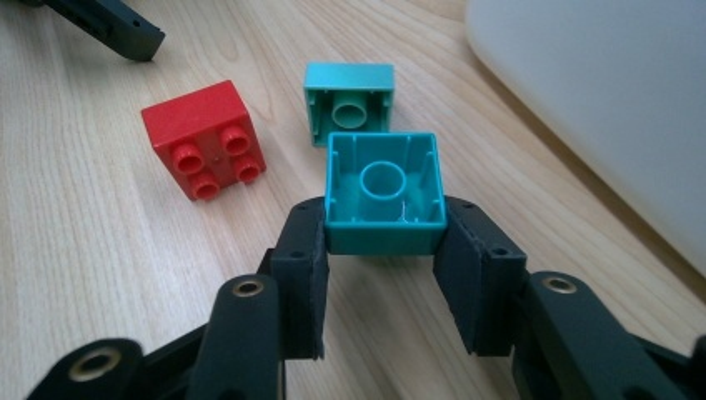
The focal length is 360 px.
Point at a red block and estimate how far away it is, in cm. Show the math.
Pixel: (197, 124)
Opposite edges: (188, 93), (220, 188)
Size in the image = sqrt((220 - 188)^2 + (188 - 93)^2) = 100 px
Real size: about 3.5 cm
Depth = focal length * real size / size in the image = 360 * 3.5 / 100 = 12.6 cm
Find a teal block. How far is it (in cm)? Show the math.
Pixel: (385, 204)
Opposite edges: (385, 134), (385, 254)
Size in the image = 254 - 134 = 120 px
Real size: about 3.1 cm
Depth = focal length * real size / size in the image = 360 * 3.1 / 120 = 9.3 cm
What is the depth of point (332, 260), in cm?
12.4
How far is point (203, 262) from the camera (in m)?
0.123
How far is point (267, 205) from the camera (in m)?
0.135
